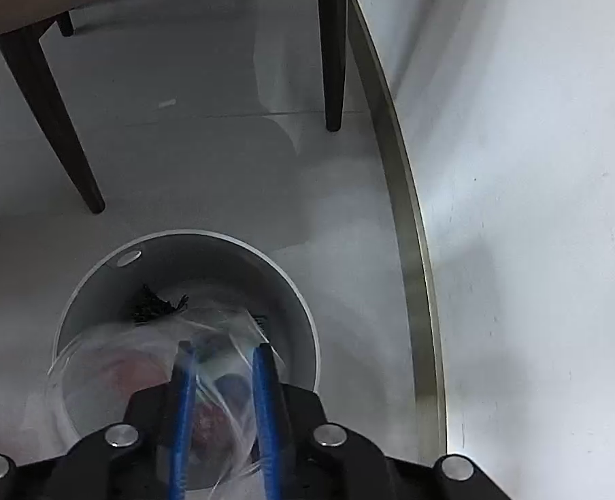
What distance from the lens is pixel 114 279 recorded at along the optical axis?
0.36 metres

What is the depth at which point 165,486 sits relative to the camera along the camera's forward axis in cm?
6.3

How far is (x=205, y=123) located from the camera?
68.5cm

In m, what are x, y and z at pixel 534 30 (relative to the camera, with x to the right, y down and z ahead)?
(0.219, -0.194, 0.305)

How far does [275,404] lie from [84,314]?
31.8cm

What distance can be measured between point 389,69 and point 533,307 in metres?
0.47

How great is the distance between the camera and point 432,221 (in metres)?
0.58

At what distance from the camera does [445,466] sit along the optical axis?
0.07m

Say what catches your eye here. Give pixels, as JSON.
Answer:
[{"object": "clear plastic cup", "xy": [149, 366]}, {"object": "grey bin", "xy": [292, 304]}]

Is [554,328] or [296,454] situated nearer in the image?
[296,454]

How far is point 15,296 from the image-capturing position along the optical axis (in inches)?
21.61

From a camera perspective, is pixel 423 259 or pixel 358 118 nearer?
pixel 423 259

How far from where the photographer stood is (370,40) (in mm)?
707

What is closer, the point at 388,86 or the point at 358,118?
the point at 388,86

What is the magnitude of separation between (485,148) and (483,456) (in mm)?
354

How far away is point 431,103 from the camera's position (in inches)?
21.07

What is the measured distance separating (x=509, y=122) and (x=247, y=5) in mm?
652

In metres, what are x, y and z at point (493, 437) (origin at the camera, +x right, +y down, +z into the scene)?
(0.226, 0.211, 0.420)
